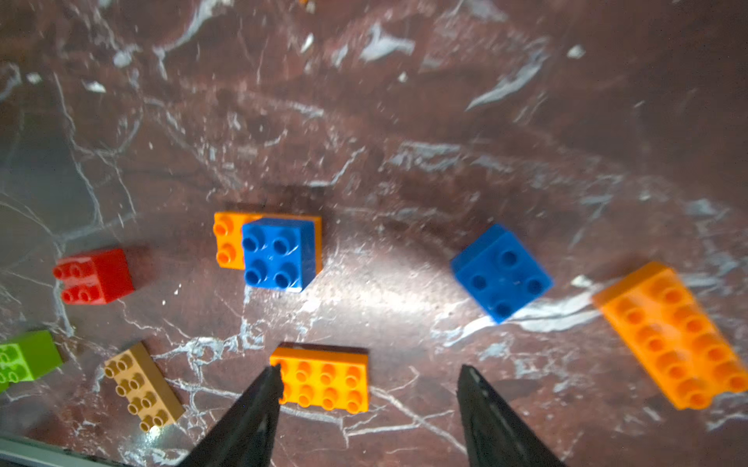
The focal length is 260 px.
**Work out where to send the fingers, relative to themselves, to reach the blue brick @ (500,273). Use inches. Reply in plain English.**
2.4 in to the right, 0.7 in up and 1.5 in forward from the fingertips.

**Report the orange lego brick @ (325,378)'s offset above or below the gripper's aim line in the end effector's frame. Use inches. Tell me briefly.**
Move 2.5 in down.

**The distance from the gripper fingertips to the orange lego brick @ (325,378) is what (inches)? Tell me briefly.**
roughly 3.3 in

